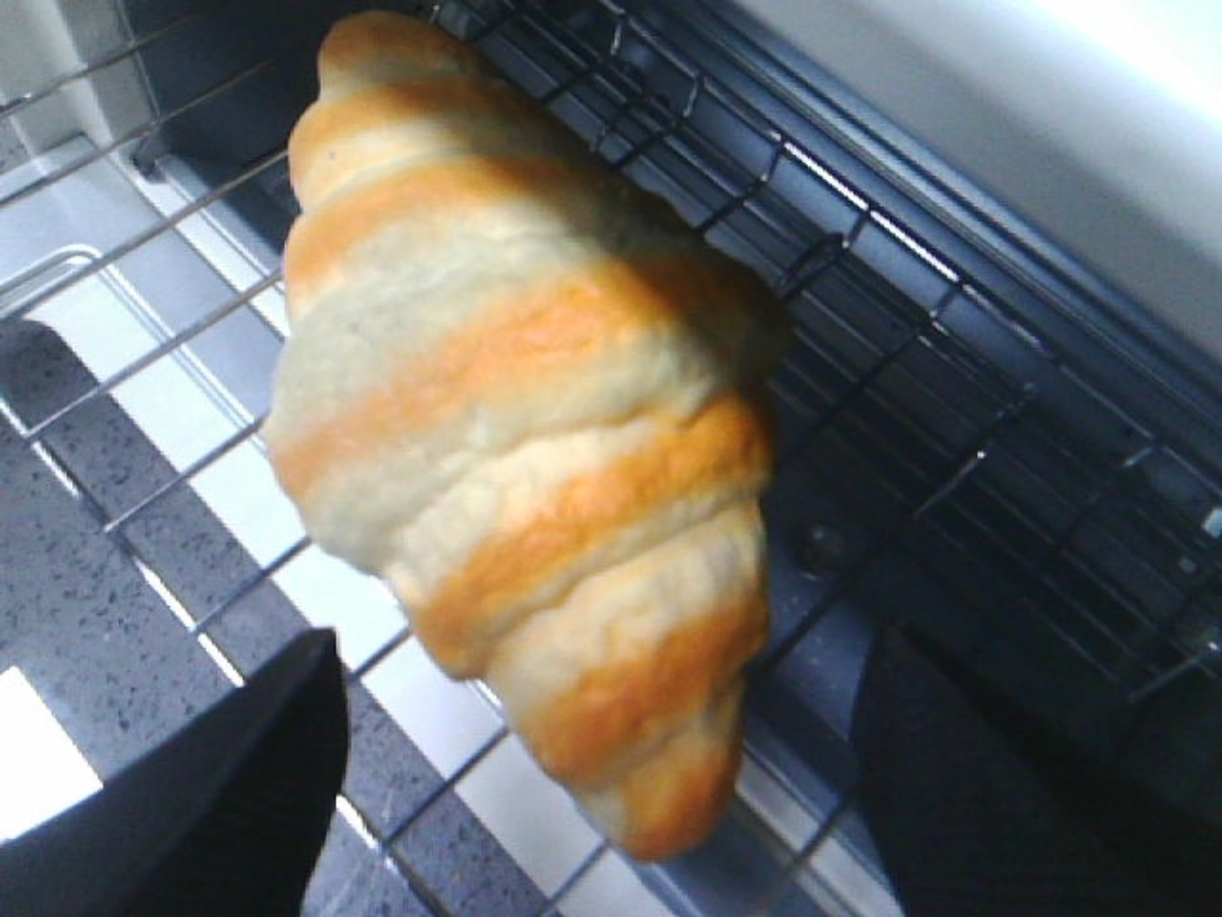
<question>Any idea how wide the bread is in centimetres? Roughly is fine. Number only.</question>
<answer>7</answer>
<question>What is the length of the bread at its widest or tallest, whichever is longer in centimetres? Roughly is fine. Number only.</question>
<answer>11</answer>
